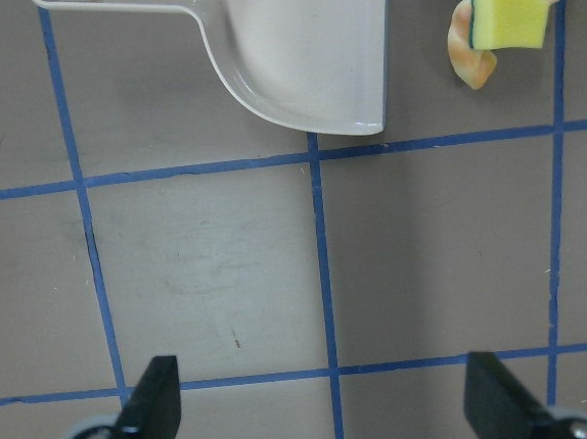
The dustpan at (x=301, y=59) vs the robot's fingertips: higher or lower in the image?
Higher
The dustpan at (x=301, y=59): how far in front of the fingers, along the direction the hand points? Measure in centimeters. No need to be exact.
Approx. 32 cm
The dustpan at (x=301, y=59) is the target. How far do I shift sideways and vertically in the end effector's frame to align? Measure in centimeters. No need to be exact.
Left 1 cm, then up 15 cm
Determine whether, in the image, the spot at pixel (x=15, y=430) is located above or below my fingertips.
Below
